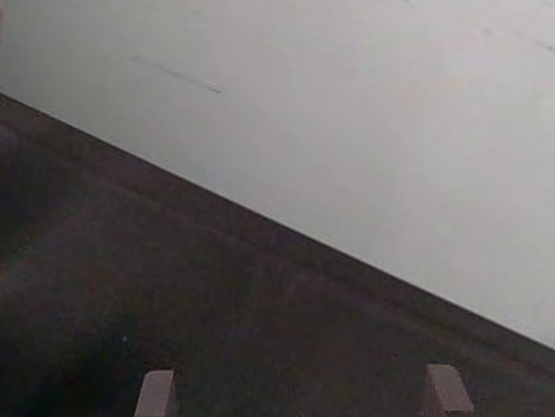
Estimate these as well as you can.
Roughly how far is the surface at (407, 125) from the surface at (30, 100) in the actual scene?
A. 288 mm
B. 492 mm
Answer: B.
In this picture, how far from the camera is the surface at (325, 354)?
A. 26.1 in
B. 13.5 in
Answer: B.
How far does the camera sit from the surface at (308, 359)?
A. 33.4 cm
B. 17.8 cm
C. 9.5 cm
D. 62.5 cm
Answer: A.
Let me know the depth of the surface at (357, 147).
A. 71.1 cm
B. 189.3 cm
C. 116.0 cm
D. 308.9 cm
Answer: A.
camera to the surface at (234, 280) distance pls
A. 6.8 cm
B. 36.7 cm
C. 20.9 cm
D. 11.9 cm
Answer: B.
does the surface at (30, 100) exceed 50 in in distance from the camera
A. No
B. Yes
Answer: A.
